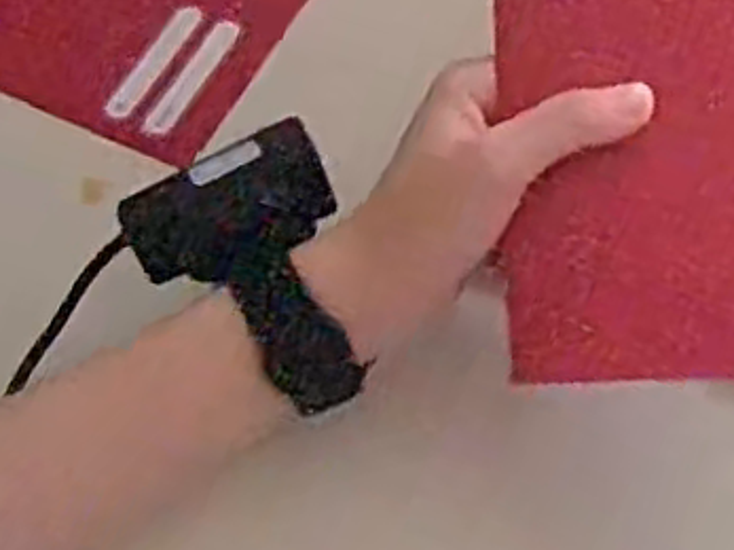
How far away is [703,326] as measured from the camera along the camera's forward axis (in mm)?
379

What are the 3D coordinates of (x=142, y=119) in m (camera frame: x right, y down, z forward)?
(-0.094, -0.065, 0.524)

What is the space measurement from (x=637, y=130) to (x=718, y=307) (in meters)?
0.057

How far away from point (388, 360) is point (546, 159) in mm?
87

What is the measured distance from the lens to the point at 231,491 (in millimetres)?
427

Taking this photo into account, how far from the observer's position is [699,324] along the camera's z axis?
1.244ft

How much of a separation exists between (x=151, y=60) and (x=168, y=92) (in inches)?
0.69

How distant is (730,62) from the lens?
14.81 inches

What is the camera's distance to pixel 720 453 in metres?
0.399

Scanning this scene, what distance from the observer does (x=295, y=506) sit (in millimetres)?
427

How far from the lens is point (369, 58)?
54.1 centimetres

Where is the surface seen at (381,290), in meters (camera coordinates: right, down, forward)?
(0.005, 0.005, 0.415)

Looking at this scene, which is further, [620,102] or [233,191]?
[233,191]

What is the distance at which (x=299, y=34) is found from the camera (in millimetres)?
536

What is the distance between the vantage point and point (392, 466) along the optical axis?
426mm

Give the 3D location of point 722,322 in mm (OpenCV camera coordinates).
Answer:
(104, 13, 379)

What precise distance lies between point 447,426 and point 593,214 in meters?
0.089

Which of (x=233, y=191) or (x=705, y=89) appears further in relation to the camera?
(x=233, y=191)

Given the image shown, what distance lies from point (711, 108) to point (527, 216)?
6.3 cm

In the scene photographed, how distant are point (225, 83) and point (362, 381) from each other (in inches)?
6.55
